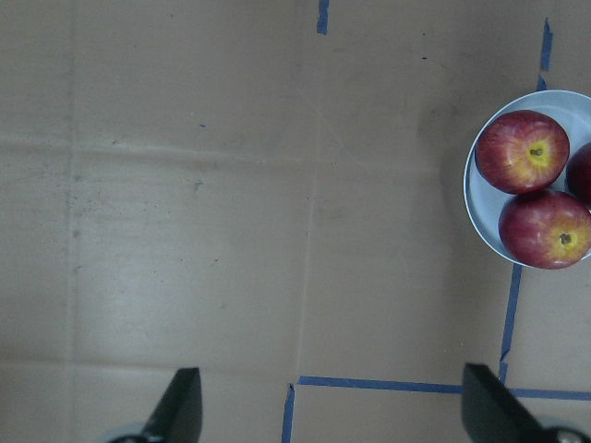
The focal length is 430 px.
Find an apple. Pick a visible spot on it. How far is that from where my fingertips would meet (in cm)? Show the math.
Where the fingertips would meet: pixel (328, 376), depth ≈ 16.0 cm
Apple: pixel (522, 149), depth ≈ 38.7 cm
Ahead = object depth - fingertip depth = 38.7 - 16.0 = 22.7 cm
Right of the fingertips ≈ 19.1 cm
Down from the fingertips ≈ -12.2 cm
Straight-line distance = √(ahead² + right² + down²) = √(22.7² + 19.1² + (-12.2)²) = 32.1 cm
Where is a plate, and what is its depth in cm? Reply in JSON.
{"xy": [567, 106], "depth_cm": 44.6}
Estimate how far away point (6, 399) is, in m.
0.467
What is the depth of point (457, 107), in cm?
45.2
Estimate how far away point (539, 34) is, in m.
0.447
